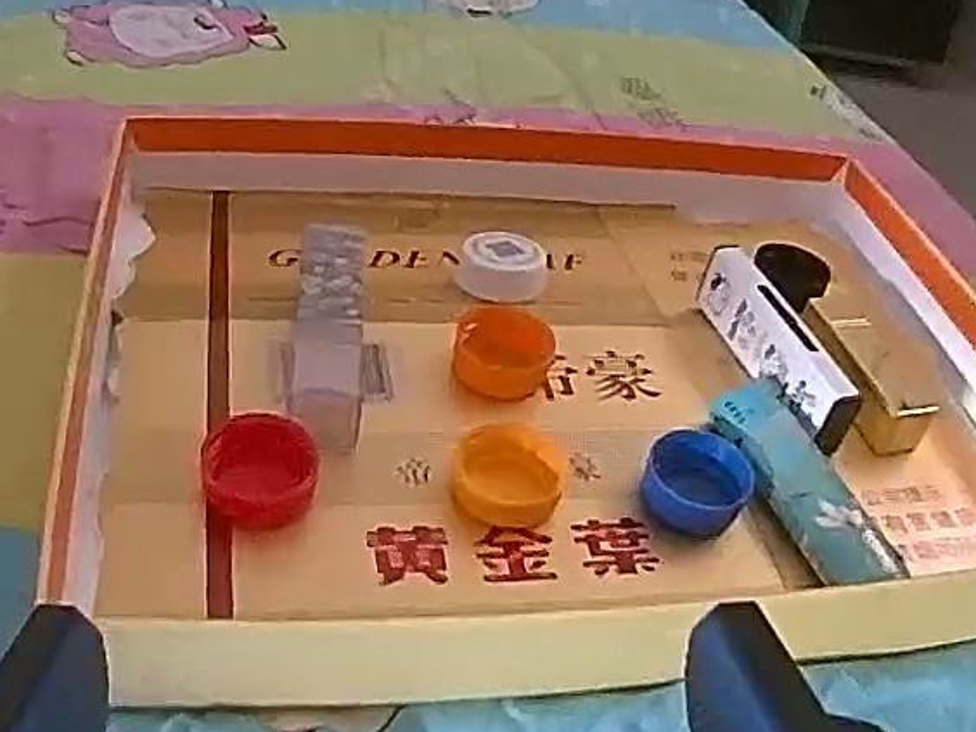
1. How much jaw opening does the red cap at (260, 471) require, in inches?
1.2 inches
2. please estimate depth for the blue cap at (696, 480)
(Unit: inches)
11.5 inches
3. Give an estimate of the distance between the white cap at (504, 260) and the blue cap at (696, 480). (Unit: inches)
4.1 inches
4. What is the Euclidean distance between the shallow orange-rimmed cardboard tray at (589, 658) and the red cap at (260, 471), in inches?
4.0 inches
